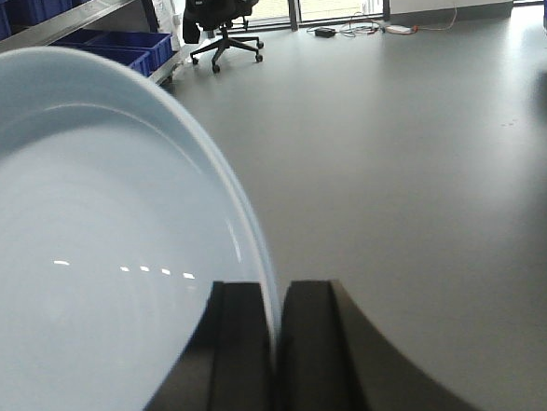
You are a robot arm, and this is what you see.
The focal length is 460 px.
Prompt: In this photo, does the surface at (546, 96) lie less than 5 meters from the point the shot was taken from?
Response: Yes

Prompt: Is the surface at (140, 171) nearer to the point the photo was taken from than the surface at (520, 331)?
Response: Yes

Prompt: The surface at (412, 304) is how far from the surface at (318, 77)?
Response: 2.10 meters

